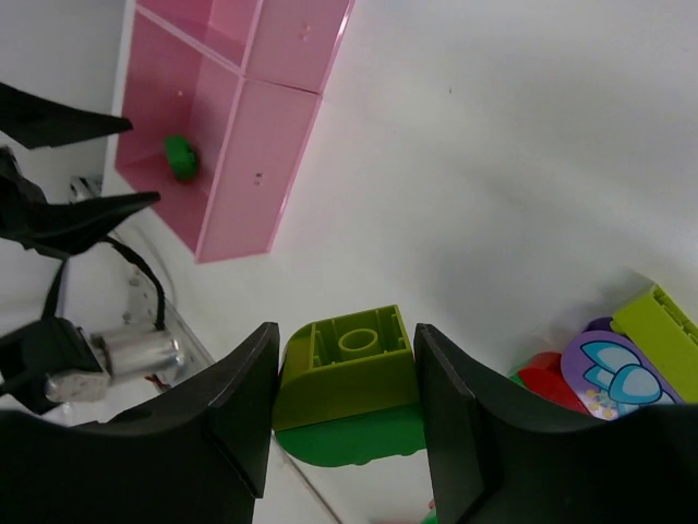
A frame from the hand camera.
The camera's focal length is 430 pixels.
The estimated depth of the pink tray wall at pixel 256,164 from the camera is thirty-three centimetres.
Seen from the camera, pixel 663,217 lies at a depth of twenty-one centimetres.
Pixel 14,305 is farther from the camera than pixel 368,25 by forty-five centimetres.
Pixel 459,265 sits twenty-eight centimetres from the camera.
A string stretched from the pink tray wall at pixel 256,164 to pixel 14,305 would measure sixty-nine centimetres.
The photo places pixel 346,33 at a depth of thirty-one centimetres.
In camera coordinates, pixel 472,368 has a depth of ten centimetres.
